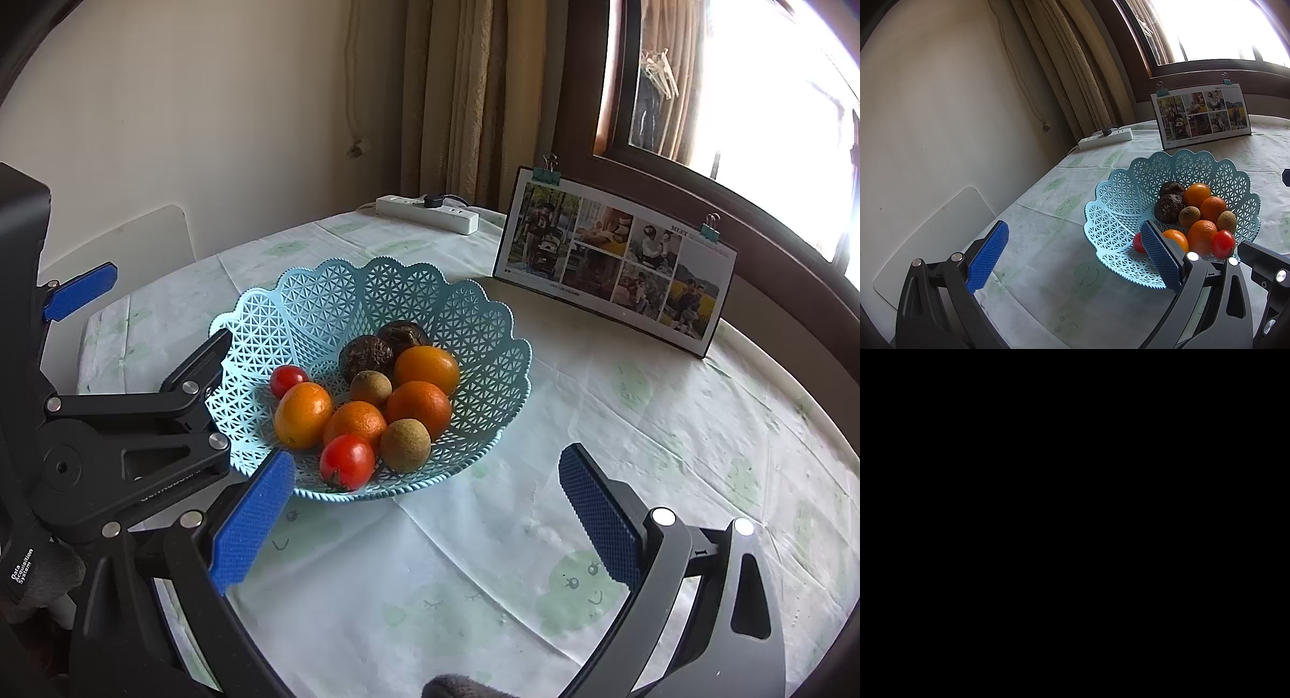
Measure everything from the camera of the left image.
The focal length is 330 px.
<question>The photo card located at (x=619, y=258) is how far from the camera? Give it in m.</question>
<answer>About 0.323 m from the camera.</answer>
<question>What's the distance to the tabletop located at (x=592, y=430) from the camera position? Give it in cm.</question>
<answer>Close to 22.5 cm.</answer>
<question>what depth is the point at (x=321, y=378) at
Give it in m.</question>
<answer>I'd say 0.246 m.</answer>
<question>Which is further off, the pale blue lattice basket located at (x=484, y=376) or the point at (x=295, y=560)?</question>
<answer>It's the pale blue lattice basket located at (x=484, y=376).</answer>
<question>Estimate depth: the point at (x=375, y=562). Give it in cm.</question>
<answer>It's roughly 14.9 cm from the lens.</answer>
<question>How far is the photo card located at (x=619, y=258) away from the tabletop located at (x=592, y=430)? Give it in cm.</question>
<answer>About 21.7 cm.</answer>
